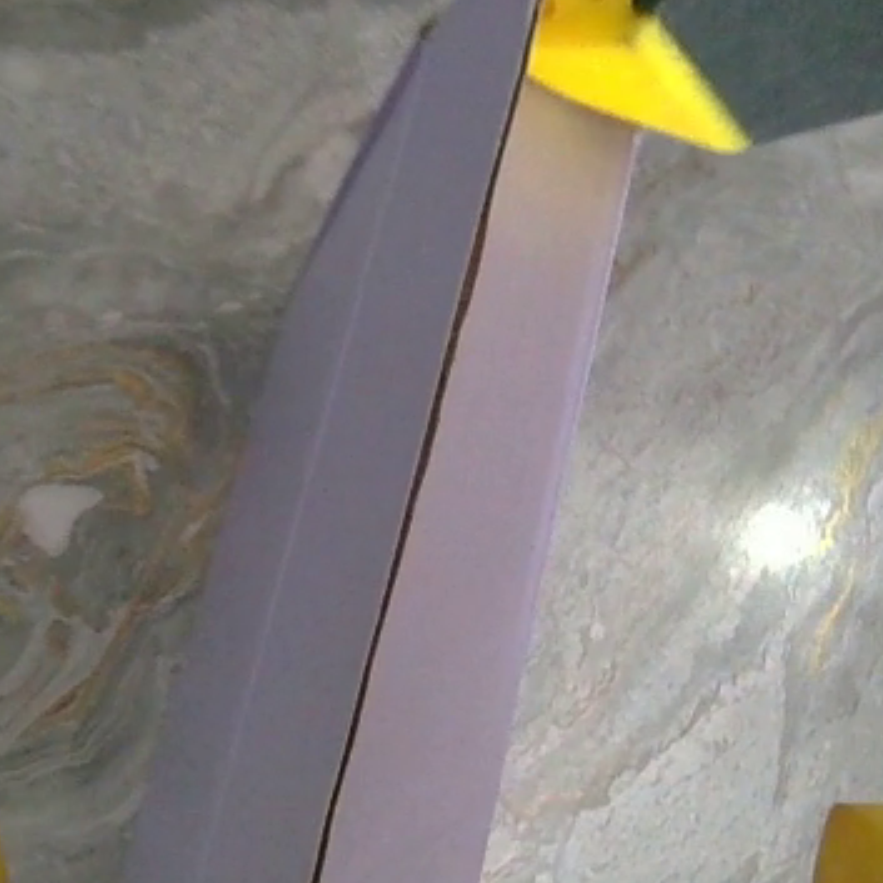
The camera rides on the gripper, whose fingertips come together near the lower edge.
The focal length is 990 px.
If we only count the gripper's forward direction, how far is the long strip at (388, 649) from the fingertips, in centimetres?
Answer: About 3.8 centimetres.
